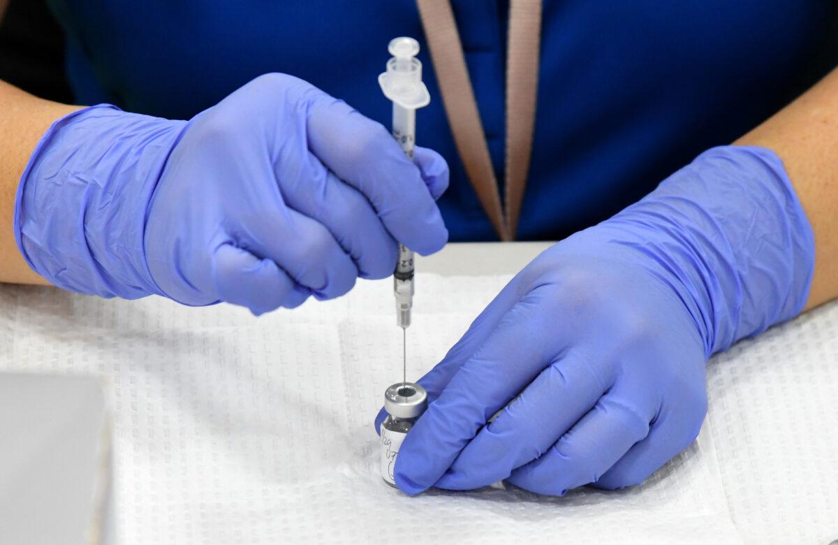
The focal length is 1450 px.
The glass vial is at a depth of 0.47 metres.
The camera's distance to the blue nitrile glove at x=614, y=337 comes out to 0.46 metres.
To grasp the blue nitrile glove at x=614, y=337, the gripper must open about 0.08 metres.
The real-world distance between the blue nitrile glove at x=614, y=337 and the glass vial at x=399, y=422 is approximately 0.08 metres.
